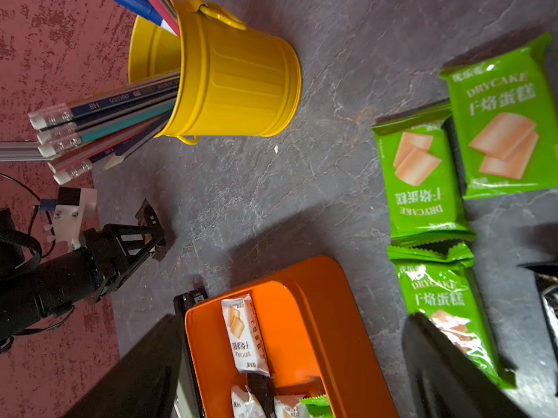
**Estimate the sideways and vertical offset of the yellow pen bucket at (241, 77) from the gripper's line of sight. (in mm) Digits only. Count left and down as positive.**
[37, -49]

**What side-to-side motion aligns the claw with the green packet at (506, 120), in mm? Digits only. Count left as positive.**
-113

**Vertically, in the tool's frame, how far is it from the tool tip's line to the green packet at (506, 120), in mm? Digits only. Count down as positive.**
-42

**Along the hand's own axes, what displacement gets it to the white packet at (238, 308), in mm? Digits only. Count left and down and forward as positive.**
[57, 182, 156]

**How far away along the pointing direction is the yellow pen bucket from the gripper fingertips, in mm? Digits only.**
157

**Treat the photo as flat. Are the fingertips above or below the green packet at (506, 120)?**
below

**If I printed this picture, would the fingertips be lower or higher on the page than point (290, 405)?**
higher

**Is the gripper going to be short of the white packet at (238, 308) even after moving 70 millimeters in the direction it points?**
yes

